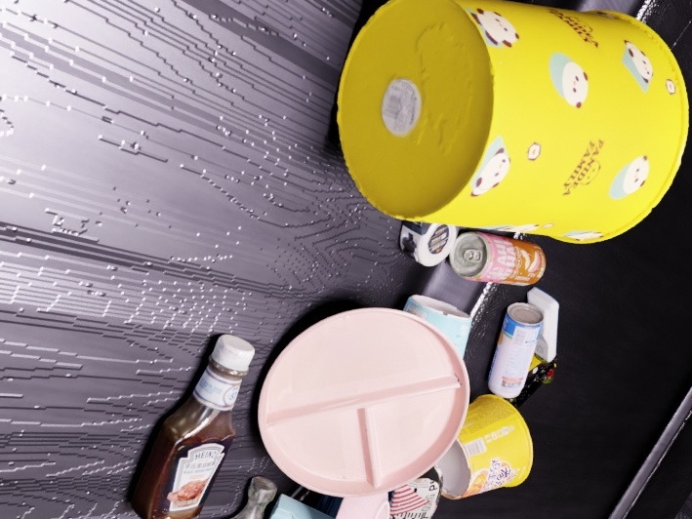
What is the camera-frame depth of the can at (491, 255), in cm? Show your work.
Edges: (449, 254), (545, 269)
True span across the view ≈ 12.0 cm
Span in the image = √((545 - 449)² + (269 - 254)²) = 97 px
Focal length ≈ 900 px
Distance from the camera = focal length · true span / span in the image = 900 · 12.0 / 97 = 111.3 cm
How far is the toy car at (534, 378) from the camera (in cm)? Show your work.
Edges: (548, 361), (515, 408)
True span across the view ≈ 8.8 cm
Span in the image = √((548 - 515)² + (408 - 361)²) = 57 px
Distance from the camera = focal length · true span / span in the image = 900 · 8.8 / 57 = 138.9 cm
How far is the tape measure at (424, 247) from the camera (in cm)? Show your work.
Edges: (398, 238), (456, 238)
True span across the view ≈ 6.3 cm
Span in the image = 456 - 398 = 58 px
Distance from the camera = focal length · true span / span in the image = 900 · 6.3 / 58 = 97.8 cm
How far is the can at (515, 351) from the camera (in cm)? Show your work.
Edges: (527, 302), (501, 397)
True span across the view ≈ 14.0 cm
Span in the image = √((527 - 501)² + (397 - 302)²) = 98 px
Distance from the camera = focal length · true span / span in the image = 900 · 14.0 / 98 = 128.6 cm
